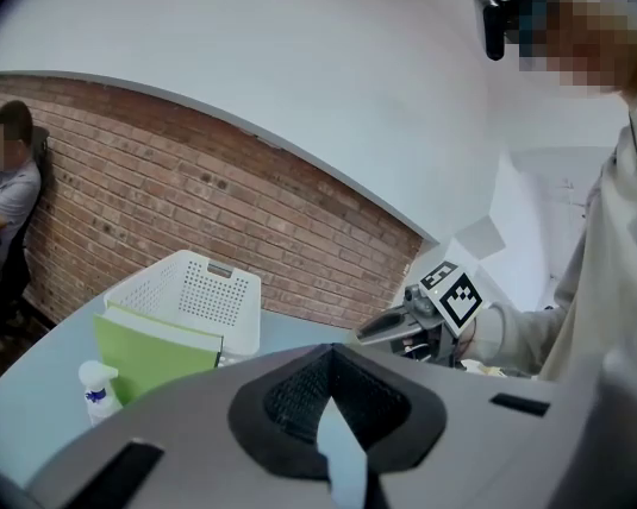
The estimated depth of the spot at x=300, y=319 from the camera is 0.871 m.
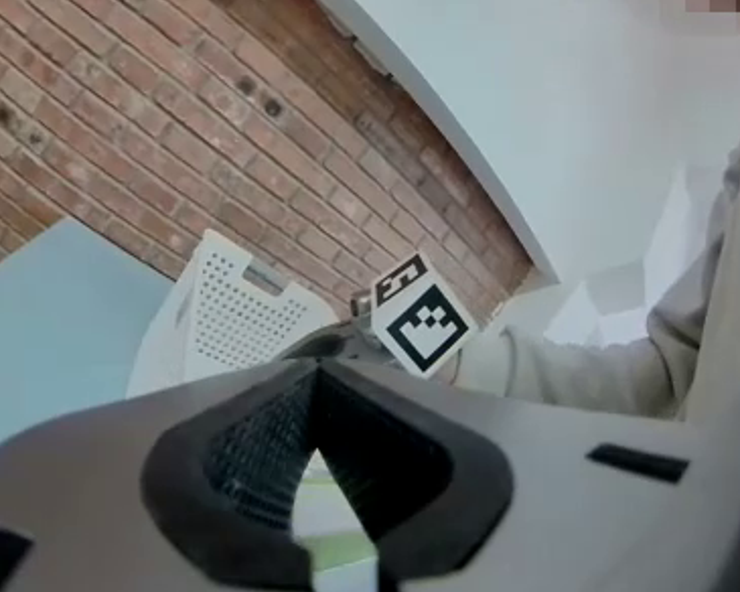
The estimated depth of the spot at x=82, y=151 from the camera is 0.385 m.
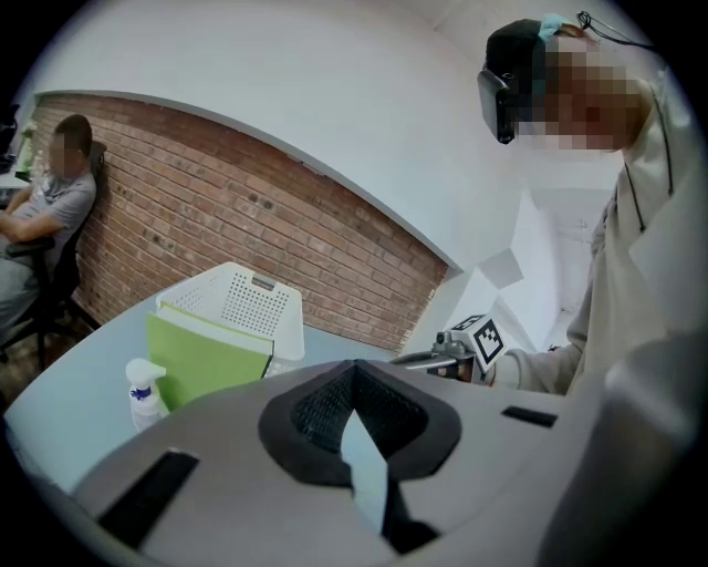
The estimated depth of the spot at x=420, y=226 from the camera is 0.727 m.
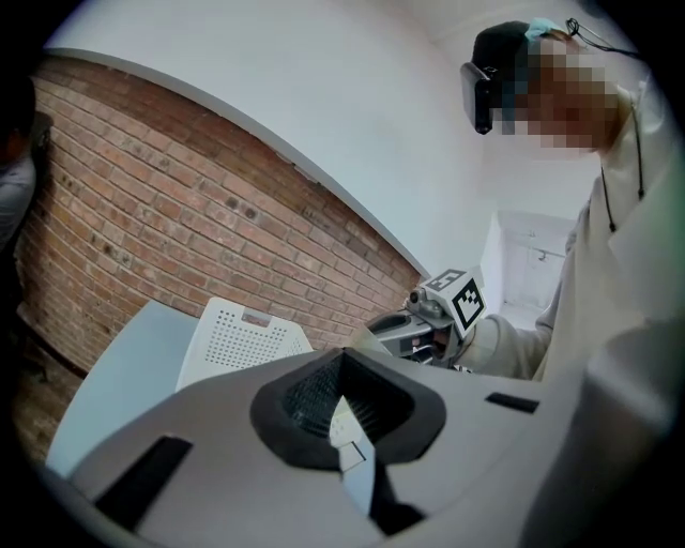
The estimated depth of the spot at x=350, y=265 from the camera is 0.767 m.
